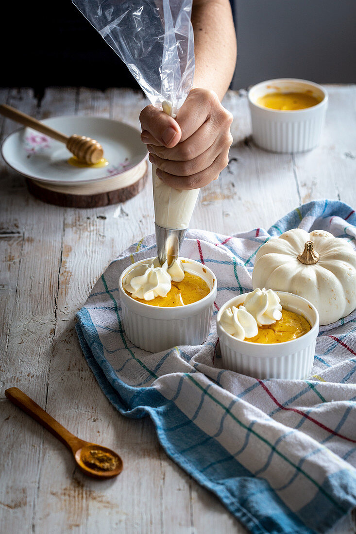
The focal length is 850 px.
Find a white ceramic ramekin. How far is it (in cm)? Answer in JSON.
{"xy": [272, 353], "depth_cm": 75.3}
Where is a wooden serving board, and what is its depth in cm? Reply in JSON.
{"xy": [92, 190], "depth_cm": 110.3}
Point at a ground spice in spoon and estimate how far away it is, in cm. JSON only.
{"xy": [99, 460], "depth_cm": 72.4}
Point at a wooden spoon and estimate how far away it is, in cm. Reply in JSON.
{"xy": [78, 447], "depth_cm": 73.1}
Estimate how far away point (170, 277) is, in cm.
83.1
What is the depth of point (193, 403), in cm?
76.4
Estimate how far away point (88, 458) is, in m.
0.72
